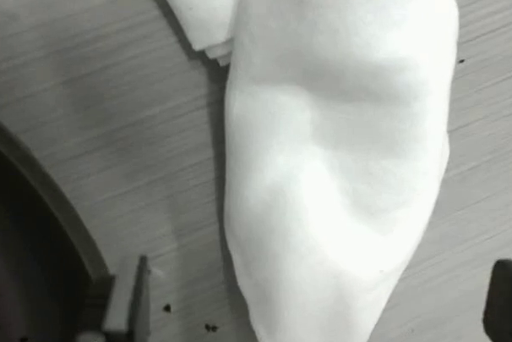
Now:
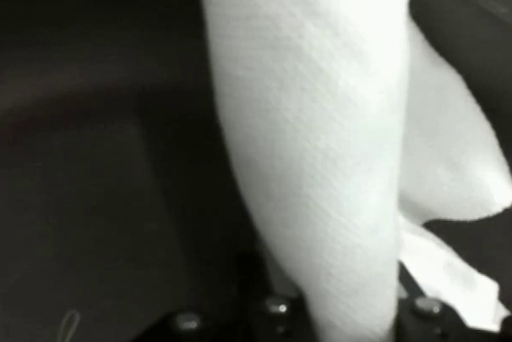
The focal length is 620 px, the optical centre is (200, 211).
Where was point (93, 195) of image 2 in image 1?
out of view
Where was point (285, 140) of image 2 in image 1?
out of view
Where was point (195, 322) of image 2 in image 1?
on the gripper
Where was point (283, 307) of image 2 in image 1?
on the gripper
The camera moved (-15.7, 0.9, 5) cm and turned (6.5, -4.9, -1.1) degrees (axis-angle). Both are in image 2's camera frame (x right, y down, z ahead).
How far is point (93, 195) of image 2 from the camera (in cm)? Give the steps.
In image 1: out of view, so can't triangulate
Estimated depth ≈ 18.1 cm
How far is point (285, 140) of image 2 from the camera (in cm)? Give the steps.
In image 1: out of view, so can't triangulate
Estimated depth ≈ 12.1 cm
